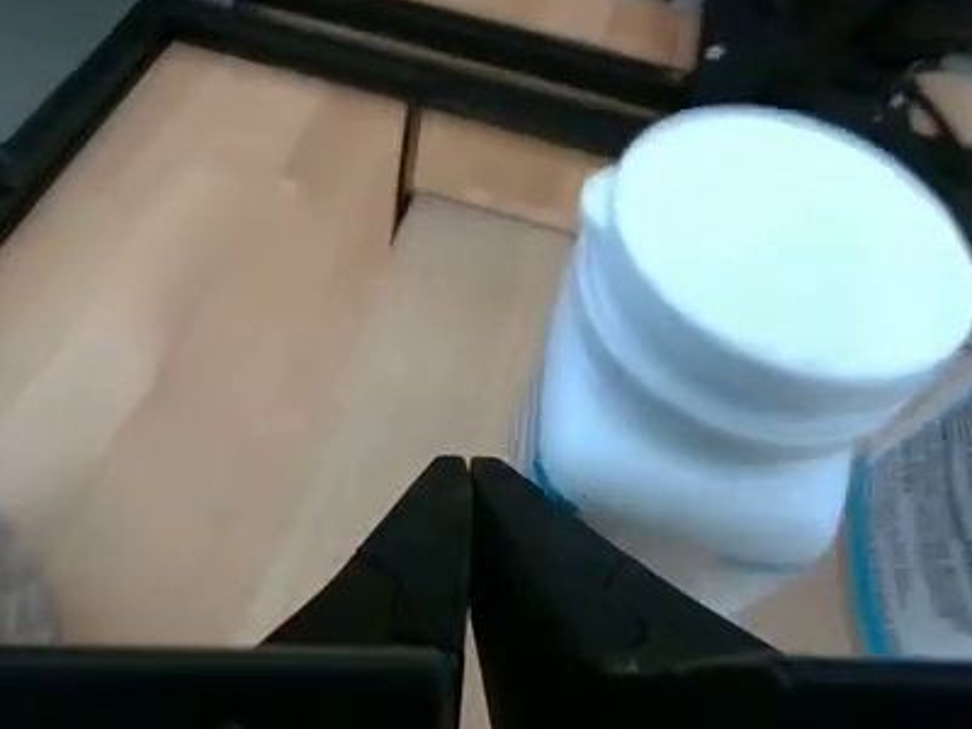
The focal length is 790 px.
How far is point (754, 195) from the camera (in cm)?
8.7
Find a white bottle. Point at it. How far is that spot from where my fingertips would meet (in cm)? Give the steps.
Where the fingertips would meet: pixel (469, 497), depth ≈ 11.0 cm
White bottle: pixel (764, 312), depth ≈ 8.0 cm
Forward = object depth − fingertip depth = 8.0 − 11.0 = -3.0 cm
Right of the fingertips ≈ 2.7 cm
Down from the fingertips ≈ -2.4 cm
Straight-line distance = √(forward² + right² + down²) = √((-3.0)² + 2.7² + (-2.4)²) = 4.7 cm
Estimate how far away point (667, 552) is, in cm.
10.0
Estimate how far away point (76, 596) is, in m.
0.28
